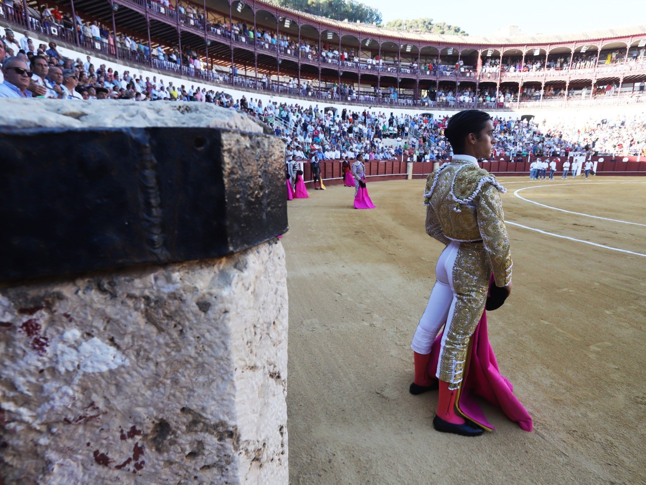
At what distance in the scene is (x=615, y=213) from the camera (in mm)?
8639

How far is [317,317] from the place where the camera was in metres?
3.05

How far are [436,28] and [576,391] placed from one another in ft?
259

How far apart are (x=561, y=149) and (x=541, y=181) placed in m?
10.9

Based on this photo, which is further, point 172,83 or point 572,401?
point 172,83

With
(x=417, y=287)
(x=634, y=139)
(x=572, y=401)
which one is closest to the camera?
(x=572, y=401)

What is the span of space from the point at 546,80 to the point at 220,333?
4308 cm

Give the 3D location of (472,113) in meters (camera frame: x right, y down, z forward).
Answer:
(0.73, -0.63, 1.82)

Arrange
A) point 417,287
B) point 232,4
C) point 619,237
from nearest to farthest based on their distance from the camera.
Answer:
point 417,287, point 619,237, point 232,4

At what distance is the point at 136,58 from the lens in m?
16.4

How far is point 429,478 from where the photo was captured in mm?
1557

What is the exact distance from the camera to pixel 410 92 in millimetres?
35989

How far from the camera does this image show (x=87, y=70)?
11.9 meters

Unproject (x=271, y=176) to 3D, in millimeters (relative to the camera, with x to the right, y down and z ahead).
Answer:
(-120, -154, 844)

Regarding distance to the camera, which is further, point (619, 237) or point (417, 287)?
point (619, 237)

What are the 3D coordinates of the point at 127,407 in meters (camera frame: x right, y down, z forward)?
(-0.37, 0.31, 0.68)

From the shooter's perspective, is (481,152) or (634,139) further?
(634,139)

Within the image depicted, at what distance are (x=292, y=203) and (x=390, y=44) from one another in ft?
101

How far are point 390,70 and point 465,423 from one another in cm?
3553

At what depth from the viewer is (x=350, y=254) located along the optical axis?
4984mm

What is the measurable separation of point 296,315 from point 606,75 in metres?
42.1

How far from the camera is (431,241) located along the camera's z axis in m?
5.67

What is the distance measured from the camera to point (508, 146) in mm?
29229
